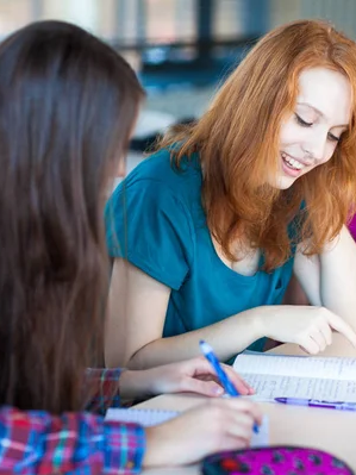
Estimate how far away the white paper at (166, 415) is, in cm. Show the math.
Edge pixels: (105, 419), (268, 427)
Real span ≈ 22.7 cm
Span in pixels = sqrt((268 - 105)^2 + (427 - 419)^2) = 163 px
Focal length ≈ 990 px
Distance = focal length * real span / span in pixels = 990 * 22.7 / 163 = 137.9 cm
